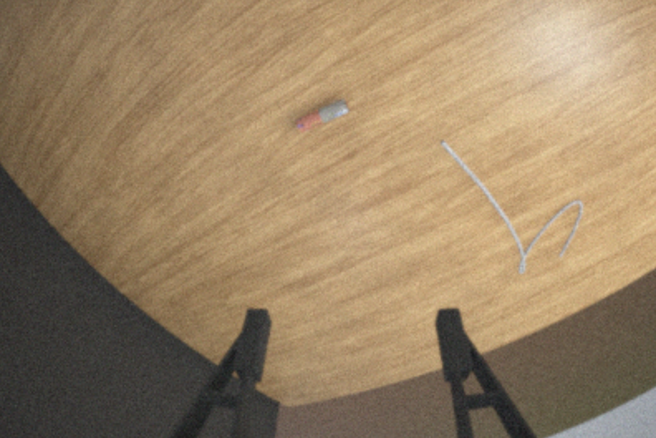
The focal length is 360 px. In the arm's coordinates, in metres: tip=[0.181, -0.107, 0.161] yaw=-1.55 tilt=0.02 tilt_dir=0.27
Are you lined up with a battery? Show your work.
Battery: pixel (323, 115)
Where the gripper would land: (358, 107)
Offset right in the picture ≈ -0.031 m
Offset up in the picture ≈ -0.001 m
Picture right, in the arm's axes = (cos(yaw), sin(yaw)) = (cos(-1.55), sin(-1.55)) = (0.021, -1.000)
Picture up, in the arm's axes = (-sin(yaw), cos(yaw)) = (1.000, 0.021)
Move = offset right · picture right + offset up · picture up = -0.031 · (0.021, -1.000) + (-0.001) · (1.000, 0.021) = (-0.002, 0.031) m
Target = tip + move = (0.181, -0.107) + (-0.002, 0.031) = (0.179, -0.076) m
Distance to move = √((-0.002)² + 0.031²) = 0.031 m
Lined up (within 0.02 m)? 0.031 ≥ 0.02, so no
